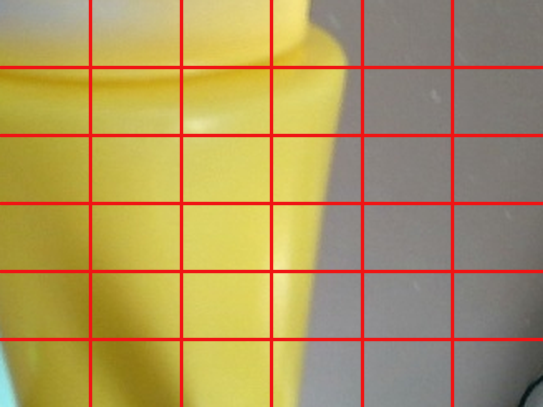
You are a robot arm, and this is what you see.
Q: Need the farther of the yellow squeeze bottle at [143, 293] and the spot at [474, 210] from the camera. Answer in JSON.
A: {"estimate": "spot at [474, 210]"}
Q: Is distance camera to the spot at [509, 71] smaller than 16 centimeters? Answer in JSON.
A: {"estimate": false}
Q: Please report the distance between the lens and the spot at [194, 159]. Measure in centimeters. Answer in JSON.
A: {"estimate_cm": 7.0}
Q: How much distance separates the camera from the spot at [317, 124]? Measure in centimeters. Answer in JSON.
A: {"estimate_cm": 24.4}
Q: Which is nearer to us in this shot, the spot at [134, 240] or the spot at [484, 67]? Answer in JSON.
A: {"estimate": "spot at [134, 240]"}
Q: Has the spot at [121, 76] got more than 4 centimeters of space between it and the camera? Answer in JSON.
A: {"estimate": true}
